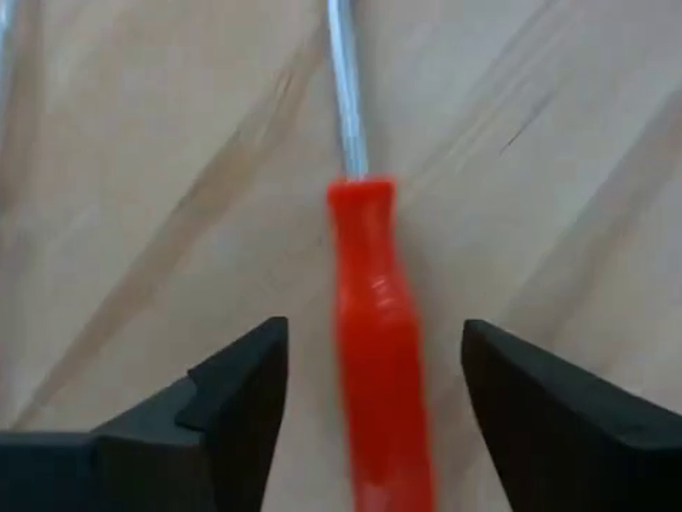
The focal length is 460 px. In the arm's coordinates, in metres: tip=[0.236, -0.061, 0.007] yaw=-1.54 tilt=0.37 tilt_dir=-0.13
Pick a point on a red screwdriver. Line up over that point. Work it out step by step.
Red screwdriver: pixel (372, 342)
Going straight down, the gripper lands at: (372, 340)
Gap right in the image ≈ 0.001 m
Gap up in the image ≈ 0.000 m
Image right, in the arm's axes = (cos(yaw), sin(yaw)) = (cos(-1.54), sin(-1.54)) = (0.031, -1.000)
Image up, in the arm's axes = (-sin(yaw), cos(yaw)) = (1.000, 0.031)
Move = gap right × image right + gap up × image up = 0.001 × (0.031, -1.000) + 0.000 × (1.000, 0.031) = (0.000, -0.001) m
New position = tip + move = (0.236, -0.061) + (0.000, -0.001) = (0.236, -0.062) m
Distance to move = √(0.000² + (-0.001)²) = 0.001 m
Lined up already (within 0.02 m)? 0.001 < 0.02, so yes
